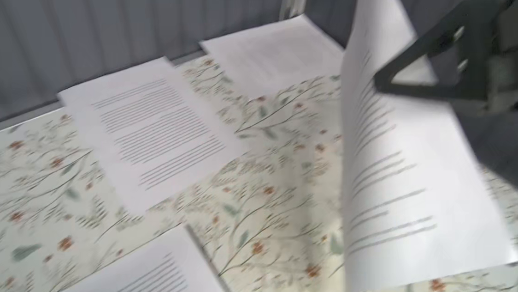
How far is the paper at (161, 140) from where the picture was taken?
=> 51.2 centimetres
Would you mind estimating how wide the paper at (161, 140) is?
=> 20.4 centimetres
